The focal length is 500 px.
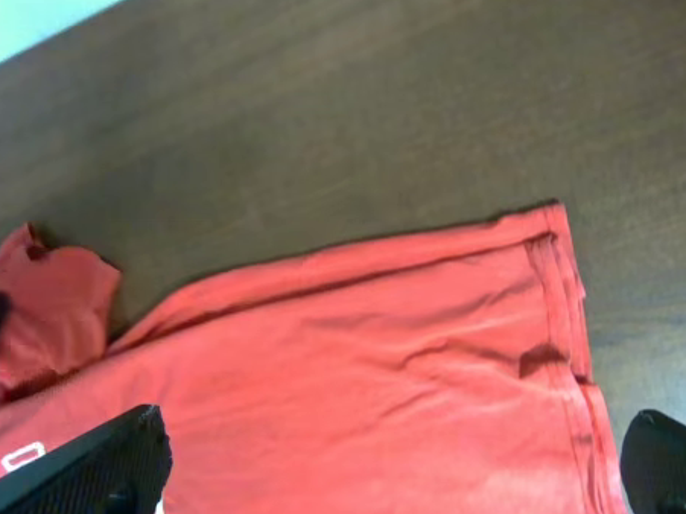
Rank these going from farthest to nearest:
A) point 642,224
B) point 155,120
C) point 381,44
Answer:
point 155,120
point 381,44
point 642,224

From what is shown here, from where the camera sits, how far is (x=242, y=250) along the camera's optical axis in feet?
1.40

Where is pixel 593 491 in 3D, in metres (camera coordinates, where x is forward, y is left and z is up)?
(0.327, -0.175, -0.165)

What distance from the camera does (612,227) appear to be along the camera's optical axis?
33.4cm

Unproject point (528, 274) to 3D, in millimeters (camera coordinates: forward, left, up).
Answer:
(350, -136, -13)

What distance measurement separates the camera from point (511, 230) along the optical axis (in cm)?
35.5

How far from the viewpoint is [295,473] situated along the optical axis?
39.8 centimetres

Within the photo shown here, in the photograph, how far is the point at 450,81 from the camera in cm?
37.7

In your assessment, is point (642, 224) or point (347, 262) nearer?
point (642, 224)

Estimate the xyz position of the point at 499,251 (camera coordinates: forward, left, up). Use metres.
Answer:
(0.358, -0.117, 0.004)

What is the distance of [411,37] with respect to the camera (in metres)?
0.39

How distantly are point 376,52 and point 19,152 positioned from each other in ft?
1.19

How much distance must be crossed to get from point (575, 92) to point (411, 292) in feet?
0.64

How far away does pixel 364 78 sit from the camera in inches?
15.76

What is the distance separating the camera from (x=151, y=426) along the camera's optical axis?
0.307ft

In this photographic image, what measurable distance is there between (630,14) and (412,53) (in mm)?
163

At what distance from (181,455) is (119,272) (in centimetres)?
16.9

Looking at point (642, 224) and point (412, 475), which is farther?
point (412, 475)

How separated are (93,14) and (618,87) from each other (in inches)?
18.61

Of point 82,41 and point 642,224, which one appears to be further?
point 82,41

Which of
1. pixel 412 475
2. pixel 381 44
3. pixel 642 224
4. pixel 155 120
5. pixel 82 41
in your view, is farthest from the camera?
pixel 82 41

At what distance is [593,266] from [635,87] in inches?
5.27

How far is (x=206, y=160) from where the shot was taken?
17.42 inches
